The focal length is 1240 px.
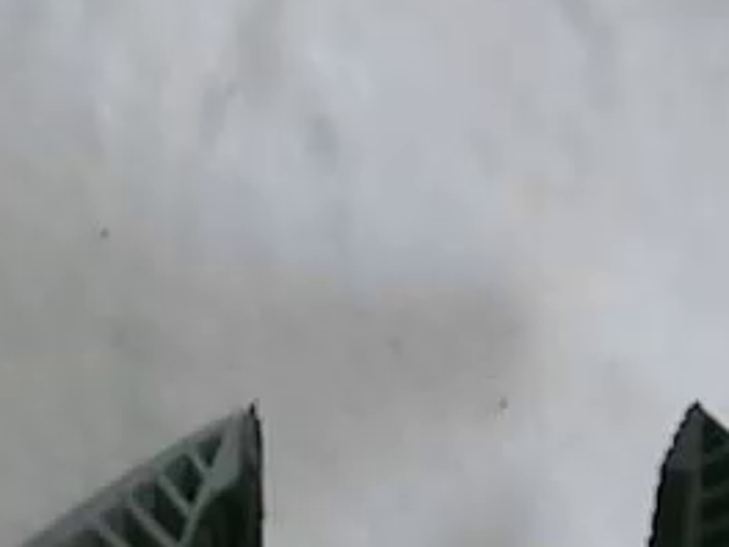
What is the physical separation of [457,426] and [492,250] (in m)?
0.02

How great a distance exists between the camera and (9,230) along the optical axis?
0.16 meters

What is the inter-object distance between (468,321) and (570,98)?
0.095 feet

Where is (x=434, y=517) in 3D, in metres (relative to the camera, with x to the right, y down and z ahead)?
(0.009, 0.030, 0.153)

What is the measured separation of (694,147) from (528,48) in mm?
22

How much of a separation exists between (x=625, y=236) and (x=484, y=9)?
31mm

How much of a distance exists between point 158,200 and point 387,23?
0.04 metres

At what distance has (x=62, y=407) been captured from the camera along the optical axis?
160 millimetres

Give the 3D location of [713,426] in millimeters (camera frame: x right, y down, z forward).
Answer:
(31, 14, 114)

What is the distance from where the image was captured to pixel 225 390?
0.16m

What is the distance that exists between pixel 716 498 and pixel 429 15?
0.223 feet

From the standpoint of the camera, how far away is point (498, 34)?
14.6 centimetres

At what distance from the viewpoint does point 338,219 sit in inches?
5.95

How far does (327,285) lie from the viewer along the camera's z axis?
0.15 m

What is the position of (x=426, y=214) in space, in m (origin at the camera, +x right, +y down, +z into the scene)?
(0.007, -0.007, 0.149)

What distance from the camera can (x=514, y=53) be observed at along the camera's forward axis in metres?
0.15

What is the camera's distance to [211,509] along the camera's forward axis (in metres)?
0.11

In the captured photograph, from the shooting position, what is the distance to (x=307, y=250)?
0.15 meters
